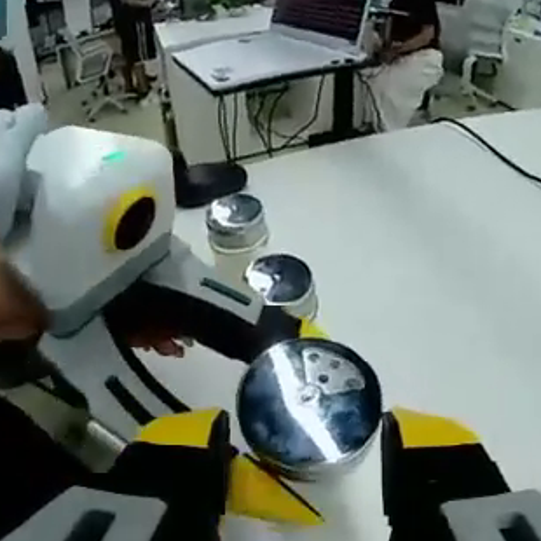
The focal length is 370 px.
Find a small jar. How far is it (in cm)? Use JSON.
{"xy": [236, 231], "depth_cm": 26.0}
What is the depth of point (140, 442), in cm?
7.9
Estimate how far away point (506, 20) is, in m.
2.250
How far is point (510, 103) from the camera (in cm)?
276.6
